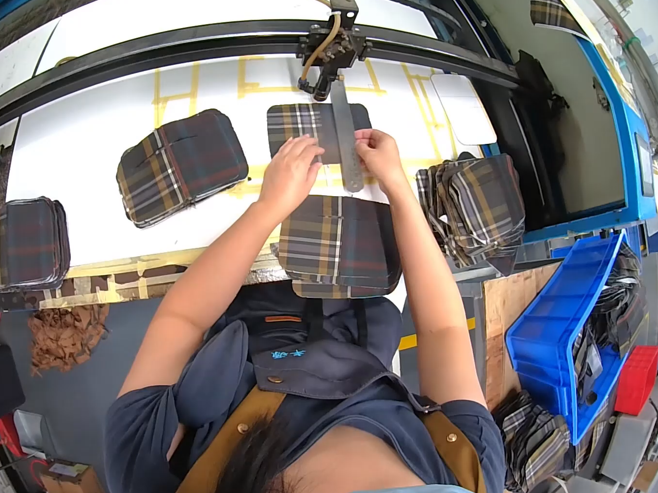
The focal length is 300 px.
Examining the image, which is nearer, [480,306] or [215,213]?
[215,213]

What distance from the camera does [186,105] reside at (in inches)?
18.14

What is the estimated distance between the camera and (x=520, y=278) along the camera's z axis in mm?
635

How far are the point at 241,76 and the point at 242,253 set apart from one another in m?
0.352

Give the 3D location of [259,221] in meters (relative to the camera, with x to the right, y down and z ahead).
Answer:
(-0.101, -0.037, 0.426)

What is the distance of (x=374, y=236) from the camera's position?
50.8cm

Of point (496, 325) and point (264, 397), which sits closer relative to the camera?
point (264, 397)

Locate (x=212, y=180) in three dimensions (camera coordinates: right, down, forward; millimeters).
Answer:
(-176, -101, 422)

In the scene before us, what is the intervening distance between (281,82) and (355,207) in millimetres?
284

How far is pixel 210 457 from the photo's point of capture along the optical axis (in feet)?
0.530

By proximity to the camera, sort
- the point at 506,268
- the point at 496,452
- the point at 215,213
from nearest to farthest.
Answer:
the point at 496,452
the point at 215,213
the point at 506,268

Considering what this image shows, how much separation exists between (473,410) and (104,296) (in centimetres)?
55.0

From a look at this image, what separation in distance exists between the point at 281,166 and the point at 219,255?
0.533 ft

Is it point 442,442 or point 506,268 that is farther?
point 506,268

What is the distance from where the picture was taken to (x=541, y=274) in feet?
2.160

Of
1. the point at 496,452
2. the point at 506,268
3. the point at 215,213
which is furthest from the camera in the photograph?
the point at 506,268

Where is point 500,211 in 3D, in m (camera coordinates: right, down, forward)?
(0.316, -0.065, 0.480)

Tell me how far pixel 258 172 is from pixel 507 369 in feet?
2.339

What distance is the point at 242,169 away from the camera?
17.85 inches

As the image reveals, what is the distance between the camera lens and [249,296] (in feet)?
1.986

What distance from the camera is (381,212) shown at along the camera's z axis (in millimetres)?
516

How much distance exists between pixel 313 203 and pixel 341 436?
0.357m

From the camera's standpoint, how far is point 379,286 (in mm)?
507
